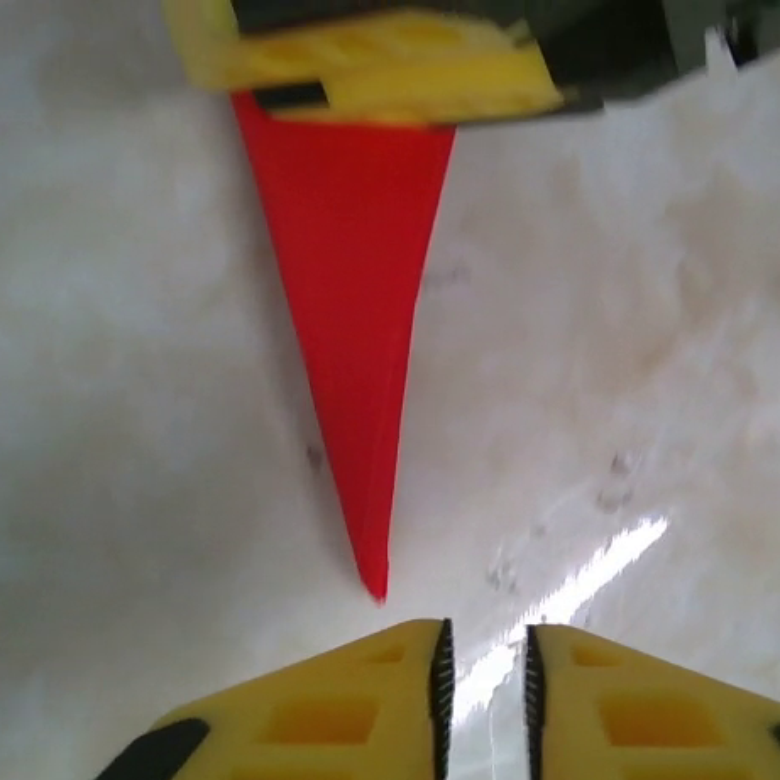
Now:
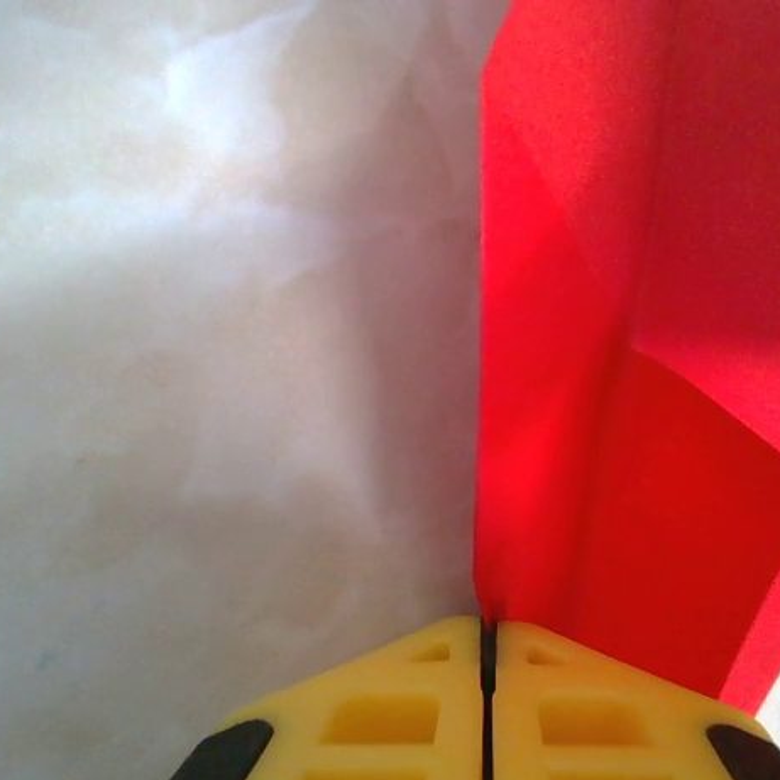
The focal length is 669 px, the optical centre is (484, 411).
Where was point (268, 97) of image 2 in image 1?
[31, 86]
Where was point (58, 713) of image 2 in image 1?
out of view
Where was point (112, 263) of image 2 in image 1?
out of view
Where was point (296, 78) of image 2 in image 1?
[48, 74]
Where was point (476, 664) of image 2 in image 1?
on the gripper
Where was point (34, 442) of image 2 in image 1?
out of view
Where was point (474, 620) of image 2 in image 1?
on the gripper
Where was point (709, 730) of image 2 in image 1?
on the gripper
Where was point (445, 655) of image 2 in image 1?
on the gripper
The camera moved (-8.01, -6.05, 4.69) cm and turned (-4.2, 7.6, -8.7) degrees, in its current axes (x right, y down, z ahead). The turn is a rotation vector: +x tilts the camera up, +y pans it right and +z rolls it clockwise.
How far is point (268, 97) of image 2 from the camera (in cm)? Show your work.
In image 1: (31, 86)
Lens distortion: small
Corrected for the turn = (31, 86) rotated by (4.2, -7.6, 8.7) degrees = (-68, -100)
Disparity in x = -68 - 268 = -336 px
Pixels from centre = -68 - 484 = -552 px
Depth = (focal length * move right - pixels from centre * move ahead) / disparity = (669 * (-8.01) - (-552) * 4.69) / (-336) = (-5358.69 - (-2588.88)) / (-336) = -2769.81 / (-336) = 8.2 cm
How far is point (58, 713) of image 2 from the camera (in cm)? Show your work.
In image 1: out of view, so can't triangulate
Depth by eye: about 7.4 cm
